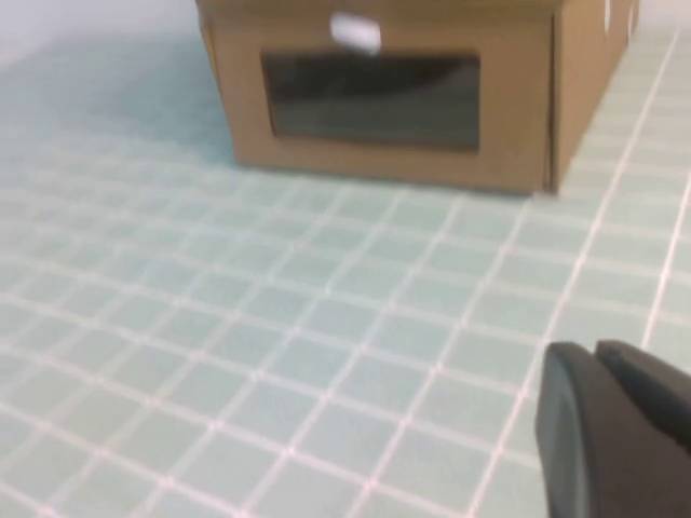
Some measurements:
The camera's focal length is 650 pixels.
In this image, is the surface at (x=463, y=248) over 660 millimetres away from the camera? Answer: nope
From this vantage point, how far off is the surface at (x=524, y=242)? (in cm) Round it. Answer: 44 centimetres
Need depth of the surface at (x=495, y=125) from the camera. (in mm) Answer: 461 millimetres
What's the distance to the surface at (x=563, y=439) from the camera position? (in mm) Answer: 101 millimetres
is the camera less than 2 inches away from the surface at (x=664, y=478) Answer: nope
